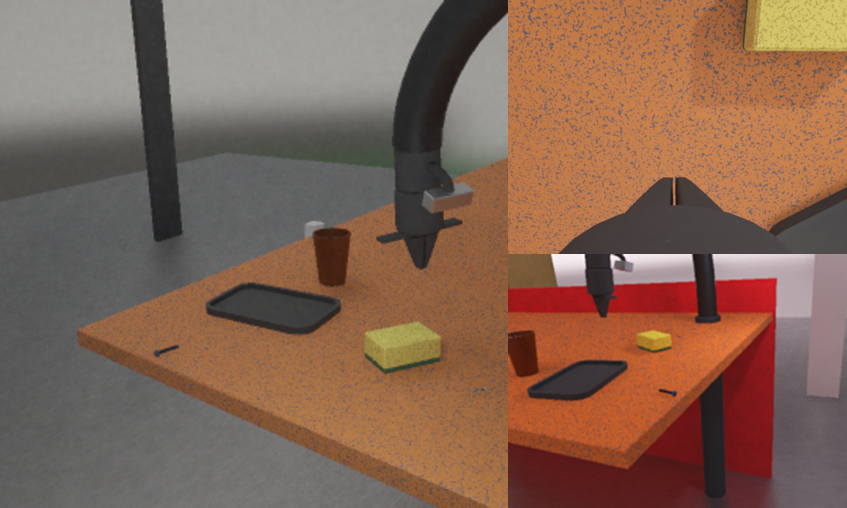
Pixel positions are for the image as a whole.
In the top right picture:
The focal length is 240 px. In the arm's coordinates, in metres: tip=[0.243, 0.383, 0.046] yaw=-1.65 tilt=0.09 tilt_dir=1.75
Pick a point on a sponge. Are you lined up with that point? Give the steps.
Sponge: pixel (795, 25)
Where the gripper would land: (682, 131)
Offset right in the picture ≈ 0.069 m
Offset up in the picture ≈ 0.080 m
Picture right, in the arm's axes = (cos(yaw), sin(yaw)) = (cos(-1.65), sin(-1.65)) = (-0.079, -0.997)
Picture up, in the arm's axes = (-sin(yaw), cos(yaw)) = (0.997, -0.079)
Move = offset right × picture right + offset up × picture up = 0.069 × (-0.079, -0.997) + 0.080 × (0.997, -0.079) = (0.074, -0.075) m
Goal = tip + move = (0.243, 0.383) + (0.074, -0.075) = (0.317, 0.308) m
Length of the move = √(0.074² + (-0.075)²) = 0.105 m
Lined up (within 0.02 m)? 0.105 ≥ 0.02, so no
